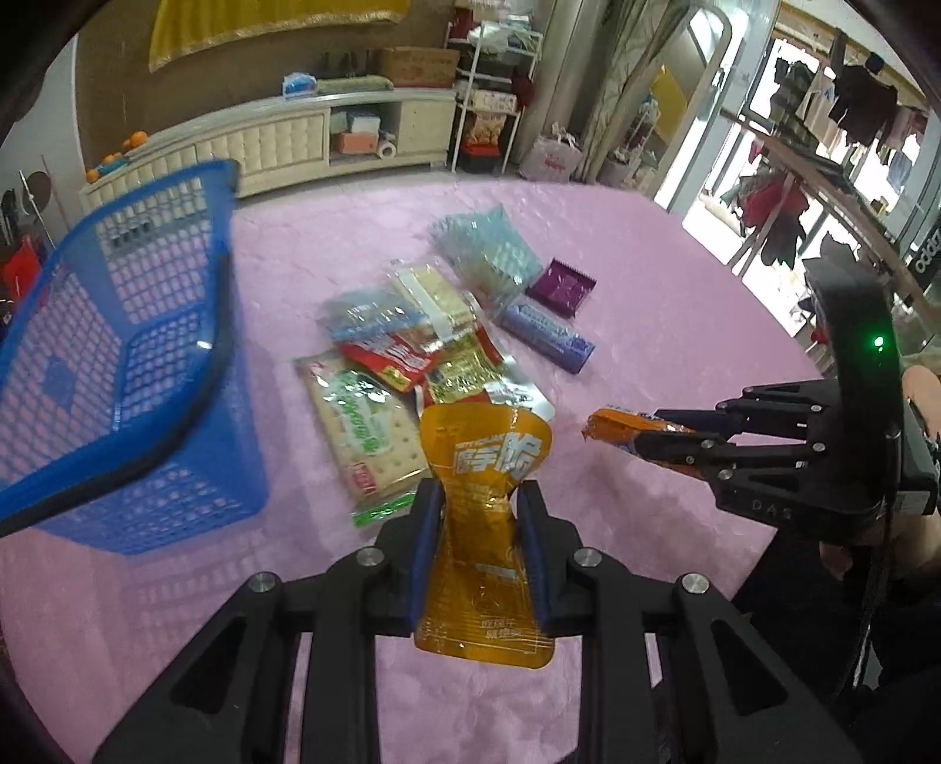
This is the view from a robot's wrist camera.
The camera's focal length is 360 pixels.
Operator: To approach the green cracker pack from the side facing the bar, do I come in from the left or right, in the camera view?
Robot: Right
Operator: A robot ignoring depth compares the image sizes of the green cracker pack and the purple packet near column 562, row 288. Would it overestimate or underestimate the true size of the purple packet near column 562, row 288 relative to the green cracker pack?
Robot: Underestimate
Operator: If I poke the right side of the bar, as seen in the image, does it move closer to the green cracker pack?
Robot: Yes
